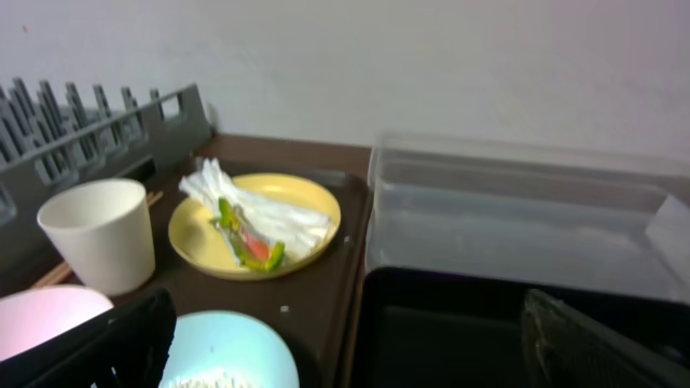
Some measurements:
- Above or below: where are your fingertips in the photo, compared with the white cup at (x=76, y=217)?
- Below
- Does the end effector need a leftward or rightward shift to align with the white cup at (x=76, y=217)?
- Left
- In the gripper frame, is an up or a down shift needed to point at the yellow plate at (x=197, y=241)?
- Down
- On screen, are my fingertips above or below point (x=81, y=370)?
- Above
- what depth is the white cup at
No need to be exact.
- 30 cm
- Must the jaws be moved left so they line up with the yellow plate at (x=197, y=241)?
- Yep
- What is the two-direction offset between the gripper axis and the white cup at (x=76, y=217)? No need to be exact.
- Left 23 cm, then down 7 cm
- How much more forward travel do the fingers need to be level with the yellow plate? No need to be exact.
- 25 cm
